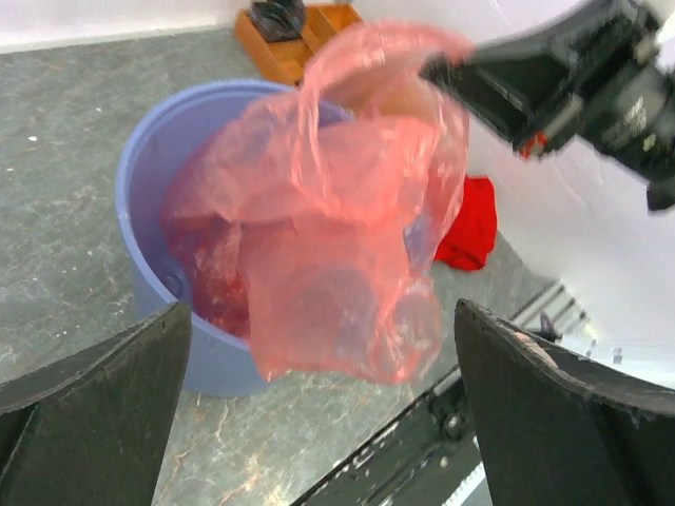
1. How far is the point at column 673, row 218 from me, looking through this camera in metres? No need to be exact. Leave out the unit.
0.68
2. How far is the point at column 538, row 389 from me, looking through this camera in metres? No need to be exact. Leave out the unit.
0.09
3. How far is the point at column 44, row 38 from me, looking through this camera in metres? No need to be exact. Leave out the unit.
0.64
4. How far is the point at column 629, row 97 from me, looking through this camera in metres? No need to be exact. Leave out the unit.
0.27
